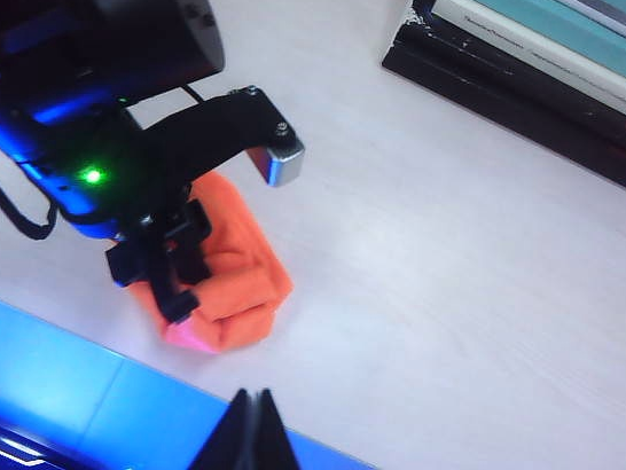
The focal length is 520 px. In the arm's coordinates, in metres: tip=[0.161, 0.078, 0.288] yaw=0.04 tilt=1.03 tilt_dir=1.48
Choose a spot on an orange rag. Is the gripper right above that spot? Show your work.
Orange rag: pixel (242, 295)
Where the gripper would land: (195, 438)
Gap right in the picture ≈ 0.018 m
Gap up in the picture ≈ 0.079 m
Picture right, in the arm's axes = (cos(yaw), sin(yaw)) = (cos(0.04), sin(0.04)) = (0.999, 0.040)
Picture up, in the arm's axes = (-sin(yaw), cos(yaw)) = (-0.040, 0.999)
Move = gap right · picture right + gap up · picture up = 0.018 · (0.999, 0.040) + 0.079 · (-0.040, 0.999) = (0.015, 0.080) m
New position = tip + move = (0.161, 0.078) + (0.015, 0.080) = (0.176, 0.158) m
Distance to move = √(0.015² + 0.080²) = 0.081 m
Lined up (within 0.02 m)? 0.081 ≥ 0.02, so no
